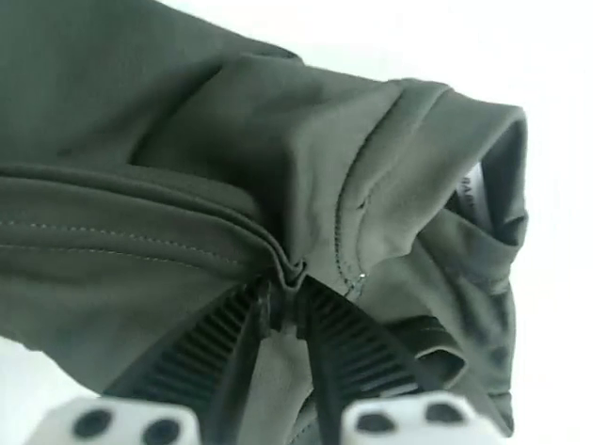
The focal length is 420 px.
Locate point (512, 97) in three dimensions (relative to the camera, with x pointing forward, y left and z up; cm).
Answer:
(15.8, -8.1, 4.7)

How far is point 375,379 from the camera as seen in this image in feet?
0.29

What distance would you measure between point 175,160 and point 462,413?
115 millimetres

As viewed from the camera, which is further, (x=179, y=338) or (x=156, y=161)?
(x=156, y=161)

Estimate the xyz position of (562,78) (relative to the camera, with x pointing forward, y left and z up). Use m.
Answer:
(0.159, -0.101, 0.055)

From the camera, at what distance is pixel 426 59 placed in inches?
6.05

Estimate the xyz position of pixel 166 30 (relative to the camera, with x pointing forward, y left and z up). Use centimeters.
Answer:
(14.3, 4.3, 6.4)

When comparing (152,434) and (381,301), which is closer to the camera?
(152,434)

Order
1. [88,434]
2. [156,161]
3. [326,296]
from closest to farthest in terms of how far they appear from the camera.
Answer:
[88,434]
[326,296]
[156,161]

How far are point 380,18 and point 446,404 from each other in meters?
0.13

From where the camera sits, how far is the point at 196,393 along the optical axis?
8.5cm

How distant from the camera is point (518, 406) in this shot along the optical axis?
17.1cm

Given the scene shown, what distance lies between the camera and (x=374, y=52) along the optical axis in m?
0.15

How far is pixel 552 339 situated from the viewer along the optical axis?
0.17 metres

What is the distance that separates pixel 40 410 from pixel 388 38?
183 millimetres

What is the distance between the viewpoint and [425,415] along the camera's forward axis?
7.5 centimetres

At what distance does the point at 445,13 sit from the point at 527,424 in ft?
0.54

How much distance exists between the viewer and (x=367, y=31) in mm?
151

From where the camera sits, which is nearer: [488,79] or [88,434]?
[88,434]

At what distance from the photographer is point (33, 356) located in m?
0.15

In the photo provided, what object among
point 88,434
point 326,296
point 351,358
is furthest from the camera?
point 326,296

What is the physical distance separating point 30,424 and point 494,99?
20.8 centimetres
